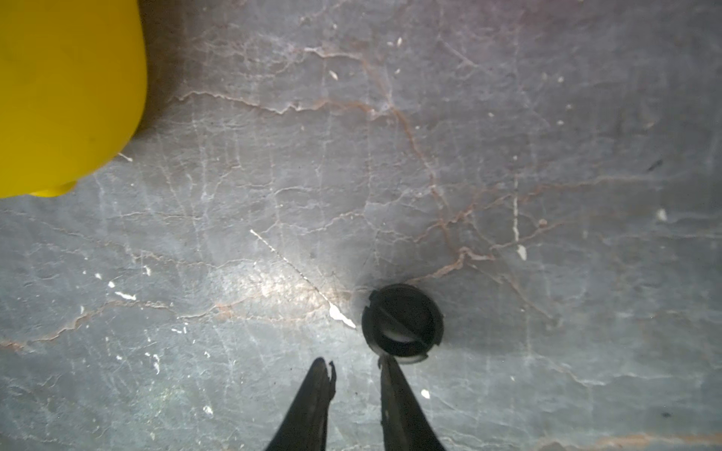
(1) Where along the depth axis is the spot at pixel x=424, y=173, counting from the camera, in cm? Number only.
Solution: 10.5
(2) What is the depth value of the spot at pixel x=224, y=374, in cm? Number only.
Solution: 14.3
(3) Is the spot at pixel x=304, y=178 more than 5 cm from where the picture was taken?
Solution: Yes.
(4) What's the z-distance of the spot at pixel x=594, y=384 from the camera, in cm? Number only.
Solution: 11.0
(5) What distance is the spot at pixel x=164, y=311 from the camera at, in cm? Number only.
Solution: 14.1
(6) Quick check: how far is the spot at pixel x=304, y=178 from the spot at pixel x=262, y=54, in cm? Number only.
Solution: 5.1
